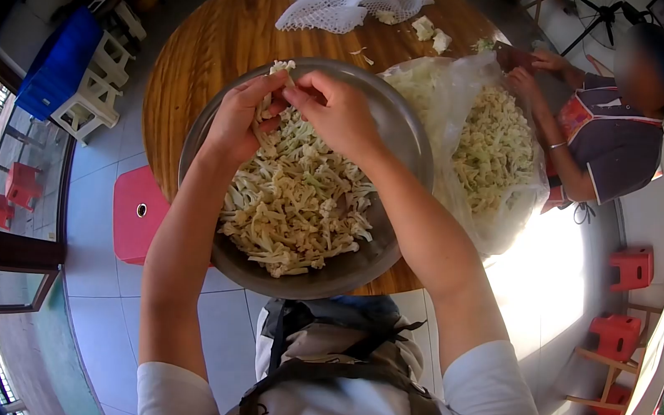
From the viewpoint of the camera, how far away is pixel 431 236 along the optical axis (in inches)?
10.13

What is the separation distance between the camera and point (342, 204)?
409 mm

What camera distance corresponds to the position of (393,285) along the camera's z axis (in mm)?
399

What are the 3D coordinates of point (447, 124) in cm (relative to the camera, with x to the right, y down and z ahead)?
(16.6, -12.2, 32.8)

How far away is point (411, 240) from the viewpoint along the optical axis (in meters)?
0.271

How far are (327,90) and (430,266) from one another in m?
0.220

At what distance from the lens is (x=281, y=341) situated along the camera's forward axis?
0.439 metres

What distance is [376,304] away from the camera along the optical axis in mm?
487

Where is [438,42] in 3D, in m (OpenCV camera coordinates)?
(0.253, -0.403, 0.485)

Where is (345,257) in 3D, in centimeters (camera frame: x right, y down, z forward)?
(2.0, 7.6, 38.1)

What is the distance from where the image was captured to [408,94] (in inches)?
15.45

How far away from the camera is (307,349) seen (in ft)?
1.328

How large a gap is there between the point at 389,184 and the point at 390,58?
1.312 ft

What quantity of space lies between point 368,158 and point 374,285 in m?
0.231

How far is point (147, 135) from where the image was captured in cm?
43.1

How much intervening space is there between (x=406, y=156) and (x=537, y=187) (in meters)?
0.285
